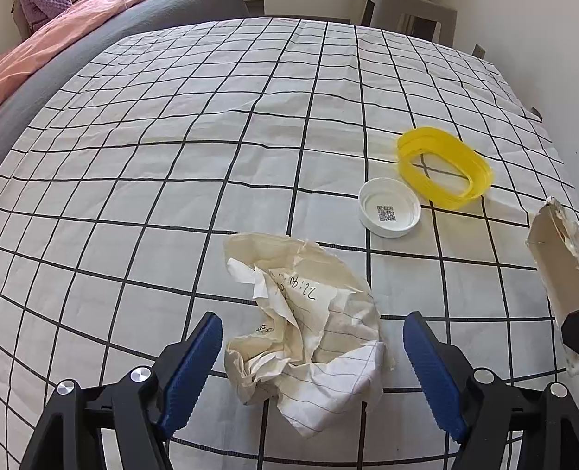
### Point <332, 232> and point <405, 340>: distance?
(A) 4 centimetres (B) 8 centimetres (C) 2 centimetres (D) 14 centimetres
(B) 8 centimetres

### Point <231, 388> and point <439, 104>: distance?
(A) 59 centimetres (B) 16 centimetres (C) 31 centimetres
(C) 31 centimetres

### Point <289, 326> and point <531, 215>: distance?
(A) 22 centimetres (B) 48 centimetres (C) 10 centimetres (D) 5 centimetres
(A) 22 centimetres

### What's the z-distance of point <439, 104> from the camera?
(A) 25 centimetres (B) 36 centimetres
(A) 25 centimetres

